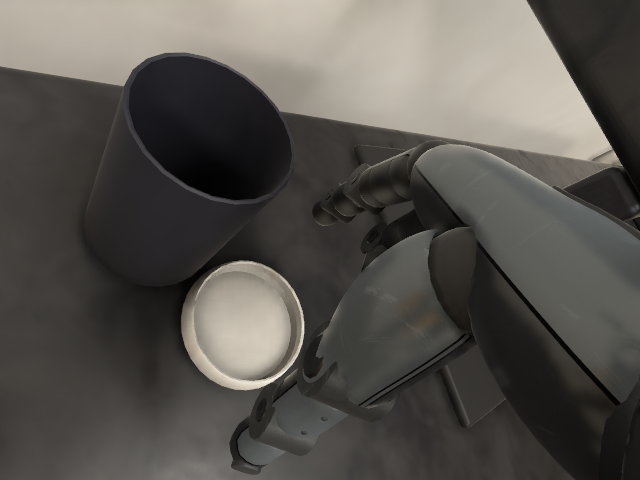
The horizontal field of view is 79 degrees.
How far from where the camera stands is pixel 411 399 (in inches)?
11.35

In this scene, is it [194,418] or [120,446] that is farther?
[194,418]

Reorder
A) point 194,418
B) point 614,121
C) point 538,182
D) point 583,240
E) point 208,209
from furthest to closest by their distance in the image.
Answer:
point 614,121
point 194,418
point 208,209
point 538,182
point 583,240

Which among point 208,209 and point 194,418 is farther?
point 194,418

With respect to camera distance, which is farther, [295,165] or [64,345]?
[295,165]

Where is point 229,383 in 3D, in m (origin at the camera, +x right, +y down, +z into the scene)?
(-0.048, 0.076, 0.204)

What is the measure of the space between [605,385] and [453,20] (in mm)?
598

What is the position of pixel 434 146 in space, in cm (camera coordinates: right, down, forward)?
(3.9, -3.2, 13.0)

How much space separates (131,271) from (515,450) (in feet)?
1.125

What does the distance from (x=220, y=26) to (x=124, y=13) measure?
0.312 ft

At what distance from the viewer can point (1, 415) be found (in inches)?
6.17

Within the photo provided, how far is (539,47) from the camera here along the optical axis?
0.669 m

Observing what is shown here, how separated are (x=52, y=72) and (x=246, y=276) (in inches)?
13.82

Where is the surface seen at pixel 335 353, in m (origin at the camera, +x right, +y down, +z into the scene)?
(0.004, 0.030, 0.101)

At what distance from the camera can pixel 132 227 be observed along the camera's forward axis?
0.162 metres

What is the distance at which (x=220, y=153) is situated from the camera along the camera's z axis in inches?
8.25

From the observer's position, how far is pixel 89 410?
174 mm

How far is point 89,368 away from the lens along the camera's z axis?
0.180m

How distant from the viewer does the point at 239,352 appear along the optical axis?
0.223 m

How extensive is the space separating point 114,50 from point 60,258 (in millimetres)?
315

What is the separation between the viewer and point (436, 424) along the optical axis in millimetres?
293

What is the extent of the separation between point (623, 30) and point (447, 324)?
294 mm

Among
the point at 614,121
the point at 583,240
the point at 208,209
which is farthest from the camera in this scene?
the point at 614,121
